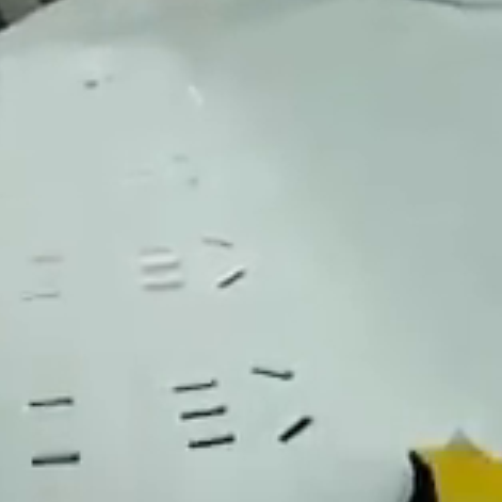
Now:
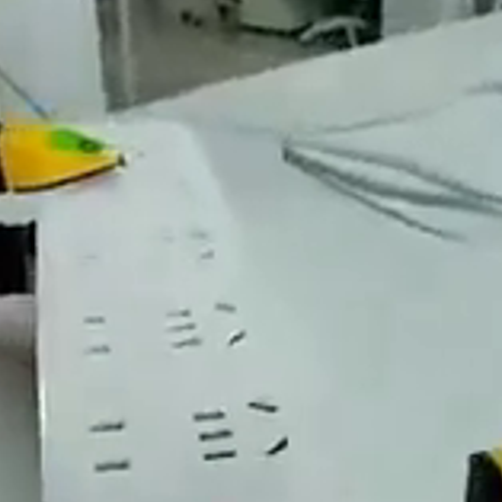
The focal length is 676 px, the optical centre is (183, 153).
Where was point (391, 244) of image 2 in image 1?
[389, 36]
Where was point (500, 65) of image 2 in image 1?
out of view
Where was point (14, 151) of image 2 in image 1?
moved
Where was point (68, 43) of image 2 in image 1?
out of view
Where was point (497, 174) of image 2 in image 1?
out of view
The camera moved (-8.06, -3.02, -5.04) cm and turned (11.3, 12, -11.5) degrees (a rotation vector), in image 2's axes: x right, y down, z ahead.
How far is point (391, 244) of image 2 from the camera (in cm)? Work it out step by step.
Match in image 1: (389, 36)
Lens distortion: too large to triangulate
Depth ≈ 35.1 cm
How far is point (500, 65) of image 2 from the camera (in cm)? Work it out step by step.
Match in image 1: out of view, so can't triangulate
Depth ≈ 67.4 cm
